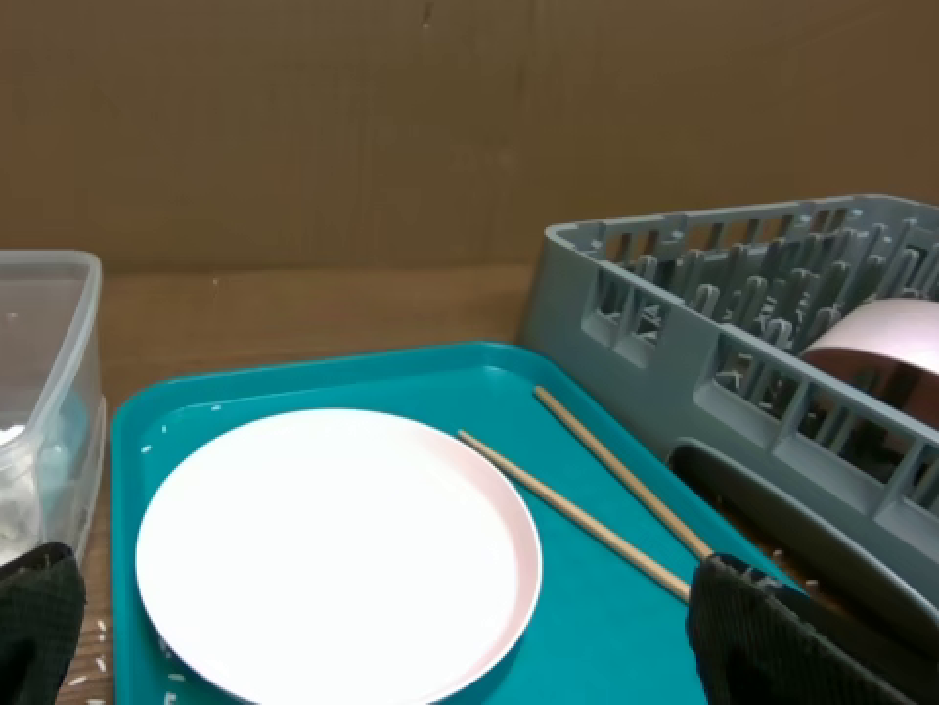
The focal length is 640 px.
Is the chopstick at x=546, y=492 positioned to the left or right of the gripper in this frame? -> Right.
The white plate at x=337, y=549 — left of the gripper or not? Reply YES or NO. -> YES.
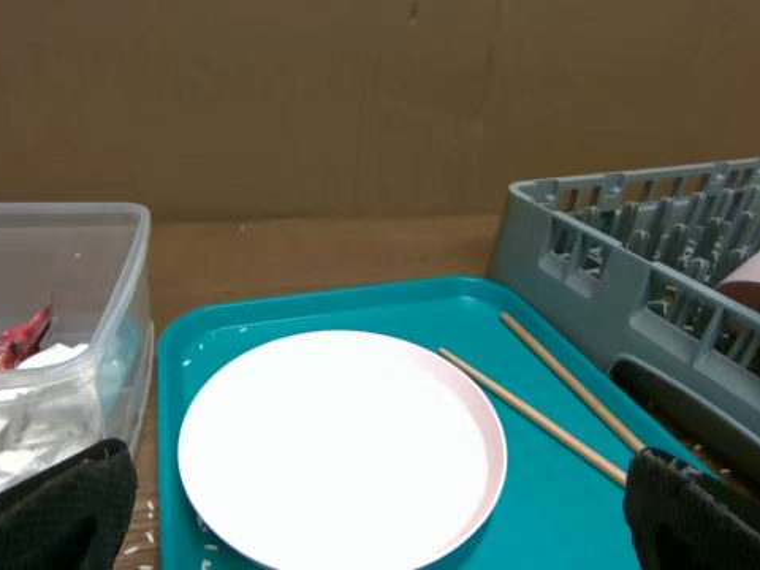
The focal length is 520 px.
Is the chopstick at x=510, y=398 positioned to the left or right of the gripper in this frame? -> Right.
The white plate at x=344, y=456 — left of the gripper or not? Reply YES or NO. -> YES.
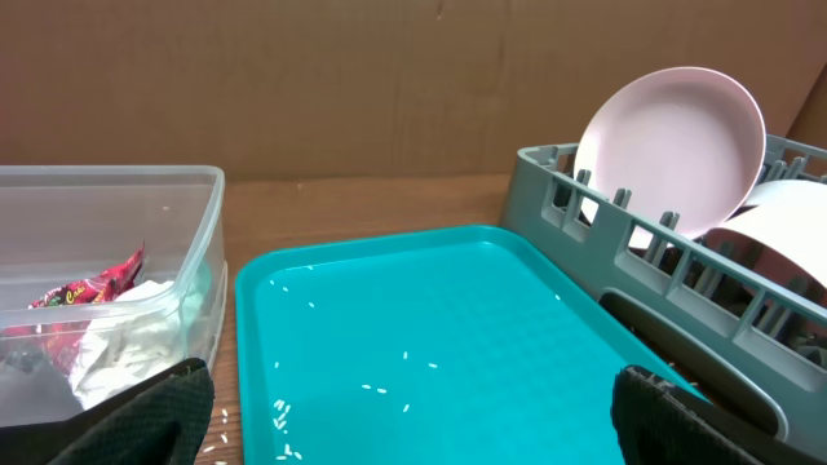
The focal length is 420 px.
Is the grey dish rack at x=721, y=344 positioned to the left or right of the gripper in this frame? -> Right.
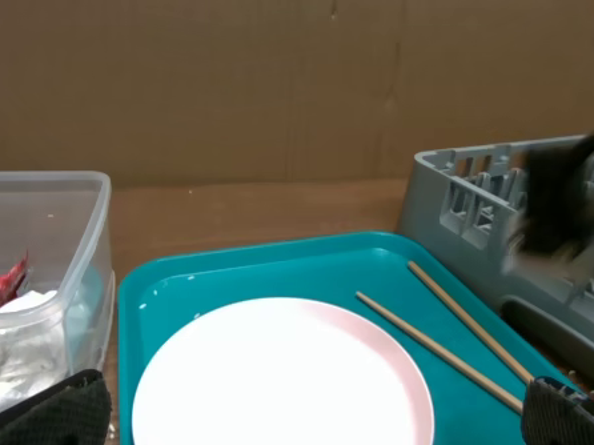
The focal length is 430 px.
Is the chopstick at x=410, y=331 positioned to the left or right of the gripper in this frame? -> Right.
